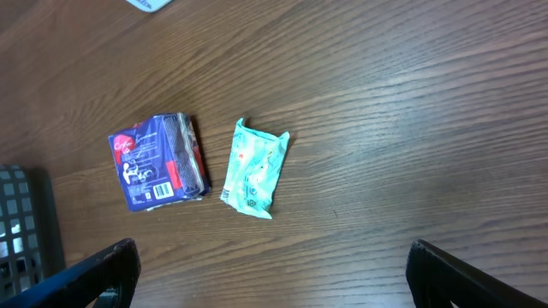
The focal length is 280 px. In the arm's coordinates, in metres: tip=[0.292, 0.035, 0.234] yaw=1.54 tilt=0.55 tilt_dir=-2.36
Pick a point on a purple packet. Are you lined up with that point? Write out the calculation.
Purple packet: pixel (155, 149)
Where the gripper would land: (360, 172)
Offset right in the image ≈ -0.260 m
Offset up in the image ≈ 0.022 m
Image right, in the arm's axes = (cos(yaw), sin(yaw)) = (cos(1.54), sin(1.54)) = (0.031, 1.000)
Image up, in the arm's axes = (-sin(yaw), cos(yaw)) = (-1.000, 0.031)
Move = offset right × image right + offset up × image up = -0.260 × (0.031, 1.000) + 0.022 × (-1.000, 0.031) = (-0.030, -0.259) m
New position = tip + move = (0.292, 0.035) + (-0.030, -0.259) = (0.262, -0.224) m
Length of the move = √((-0.030)² + (-0.259)²) = 0.261 m
Lined up (within 0.02 m)? 0.261 ≥ 0.02, so no
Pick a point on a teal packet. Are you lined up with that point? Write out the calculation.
Teal packet: pixel (259, 149)
Where the gripper would land: (360, 172)
Offset right in the image ≈ -0.117 m
Offset up in the image ≈ 0.024 m
Image right, in the arm's axes = (cos(yaw), sin(yaw)) = (cos(1.54), sin(1.54)) = (0.031, 1.000)
Image up, in the arm's axes = (-sin(yaw), cos(yaw)) = (-1.000, 0.031)
Move = offset right × image right + offset up × image up = -0.117 × (0.031, 1.000) + 0.024 × (-1.000, 0.031) = (-0.028, -0.116) m
New position = tip + move = (0.292, 0.035) + (-0.028, -0.116) = (0.264, -0.081) m
Length of the move = √((-0.028)² + (-0.116)²) = 0.119 m
Lined up (within 0.02 m)? 0.119 ≥ 0.02, so no
